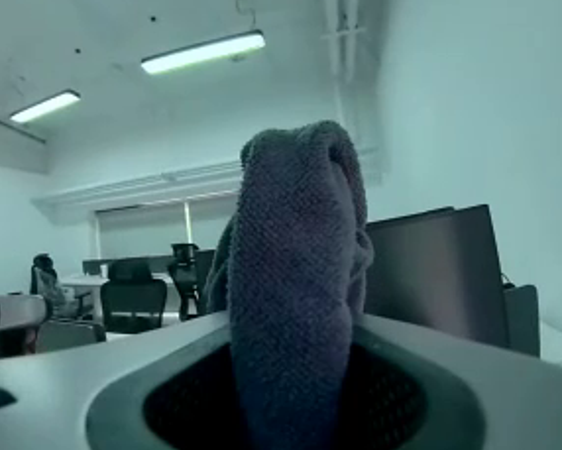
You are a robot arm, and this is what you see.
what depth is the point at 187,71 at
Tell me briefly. 295 cm from the camera.
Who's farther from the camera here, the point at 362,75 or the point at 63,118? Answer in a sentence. The farther one is the point at 63,118.
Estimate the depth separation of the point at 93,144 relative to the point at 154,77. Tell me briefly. About 69 cm further away.
